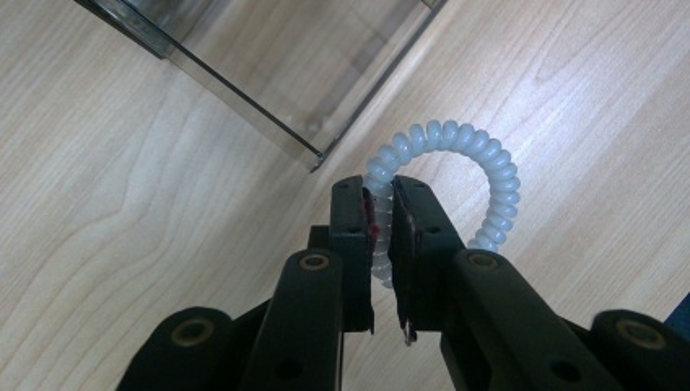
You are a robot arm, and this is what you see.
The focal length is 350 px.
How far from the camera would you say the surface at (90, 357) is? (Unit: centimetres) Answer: Roughly 17.1 cm.
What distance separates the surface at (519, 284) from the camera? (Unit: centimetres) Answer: Roughly 6.7 cm.
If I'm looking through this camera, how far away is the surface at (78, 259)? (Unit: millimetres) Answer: It's roughly 168 mm from the lens.
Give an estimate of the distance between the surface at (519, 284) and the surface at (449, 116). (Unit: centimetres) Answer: About 11.6 cm apart.
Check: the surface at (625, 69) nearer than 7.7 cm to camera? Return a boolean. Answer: False
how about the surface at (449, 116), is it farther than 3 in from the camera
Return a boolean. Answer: True
